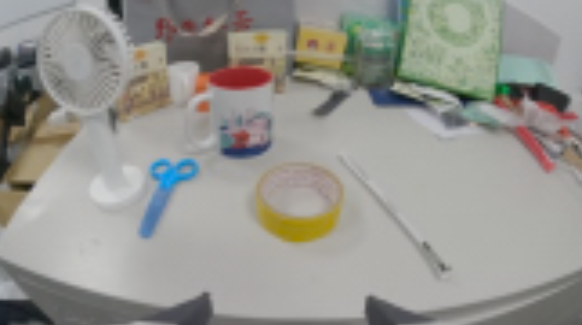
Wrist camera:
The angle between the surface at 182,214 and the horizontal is 0°.
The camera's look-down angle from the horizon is 36°.
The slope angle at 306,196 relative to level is 2°.
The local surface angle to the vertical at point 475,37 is 24°.
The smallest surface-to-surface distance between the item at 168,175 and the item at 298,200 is 0.088 m.
